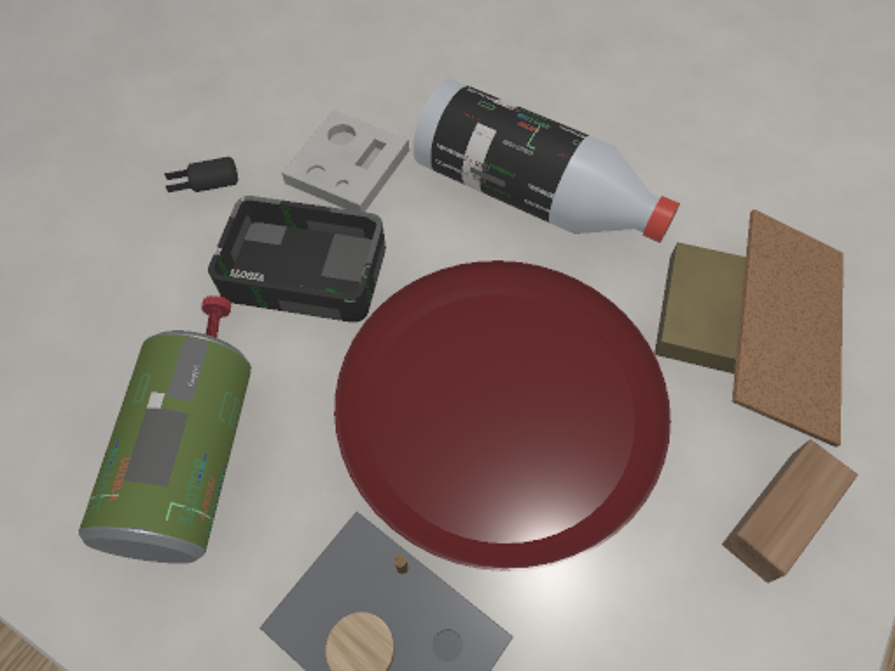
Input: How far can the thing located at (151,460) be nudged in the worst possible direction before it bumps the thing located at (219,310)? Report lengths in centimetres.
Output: 2.0
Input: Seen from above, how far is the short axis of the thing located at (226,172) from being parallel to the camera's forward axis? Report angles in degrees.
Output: 14
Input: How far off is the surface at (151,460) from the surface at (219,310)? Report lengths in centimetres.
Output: 13.7
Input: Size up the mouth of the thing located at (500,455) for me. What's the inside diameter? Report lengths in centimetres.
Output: 20.6
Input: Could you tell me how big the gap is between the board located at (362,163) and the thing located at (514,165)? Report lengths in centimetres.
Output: 2.0
